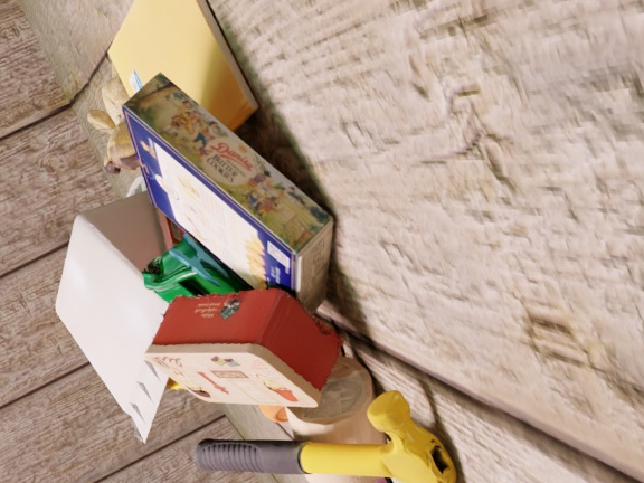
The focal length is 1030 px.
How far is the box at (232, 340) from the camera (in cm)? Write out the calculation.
Opposite edges: (149, 346), (341, 355)
Real size ≈ 16.5 cm
Size in the image = sqrt((341 - 149)^2 + (355 - 346)^2) = 192 px
Depth = focal length * real size / size in the image = 1030 * 16.5 / 192 = 88.5 cm
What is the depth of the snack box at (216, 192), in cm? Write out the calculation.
Opposite edges: (123, 107), (327, 280)
Real size ≈ 21.7 cm
Size in the image = sqrt((327 - 123)^2 + (280 - 107)^2) = 267 px
Depth = focal length * real size / size in the image = 1030 * 21.7 / 267 = 83.7 cm
